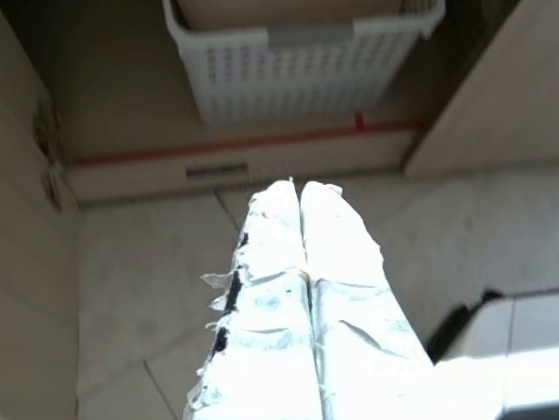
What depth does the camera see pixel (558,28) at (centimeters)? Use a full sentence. The camera is separated from pixel (558,28) by 49.7 centimeters.
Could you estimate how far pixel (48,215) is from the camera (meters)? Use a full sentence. The estimated depth of pixel (48,215) from the camera is 0.592 meters.
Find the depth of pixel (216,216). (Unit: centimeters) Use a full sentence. Looking through the camera, pixel (216,216) is about 78.0 centimeters away.
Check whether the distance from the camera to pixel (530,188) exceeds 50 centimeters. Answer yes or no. yes
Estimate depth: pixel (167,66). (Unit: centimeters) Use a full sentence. The depth of pixel (167,66) is 75.3 centimeters.
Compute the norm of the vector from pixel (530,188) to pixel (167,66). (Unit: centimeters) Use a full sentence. The distance of pixel (530,188) from pixel (167,66) is about 49.4 centimeters.
